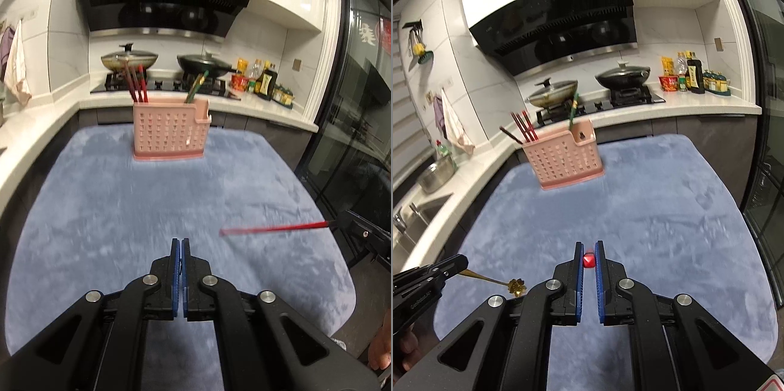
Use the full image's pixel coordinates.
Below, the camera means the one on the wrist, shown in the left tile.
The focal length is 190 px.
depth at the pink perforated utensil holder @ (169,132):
40.8 cm
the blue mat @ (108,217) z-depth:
30.9 cm
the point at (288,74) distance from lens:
107.5 cm
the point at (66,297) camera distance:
19.2 cm
